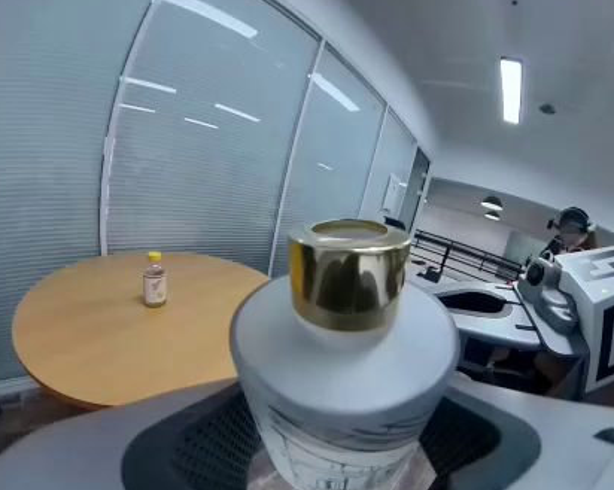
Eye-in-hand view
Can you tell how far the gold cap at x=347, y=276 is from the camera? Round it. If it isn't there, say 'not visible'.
around 4 centimeters
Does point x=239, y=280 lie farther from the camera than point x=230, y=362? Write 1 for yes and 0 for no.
1
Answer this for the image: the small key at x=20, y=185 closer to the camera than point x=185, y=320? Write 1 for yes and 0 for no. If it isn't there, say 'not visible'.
not visible
